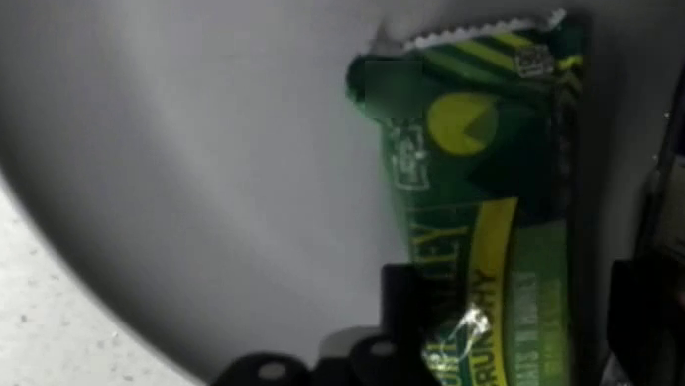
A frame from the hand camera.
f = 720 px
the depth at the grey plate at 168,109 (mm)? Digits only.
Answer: 169
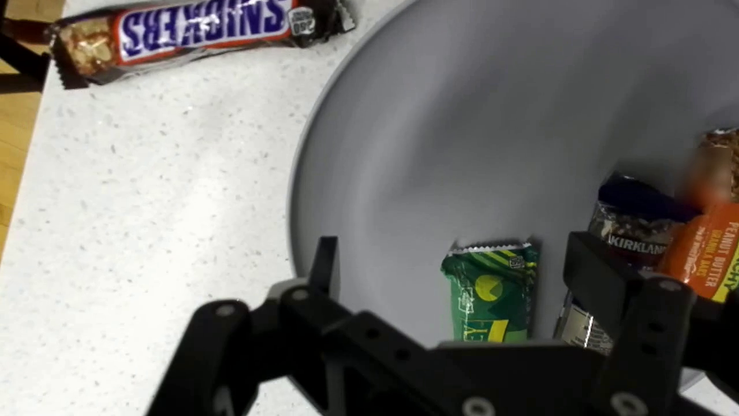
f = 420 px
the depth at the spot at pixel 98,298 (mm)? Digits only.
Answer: 250
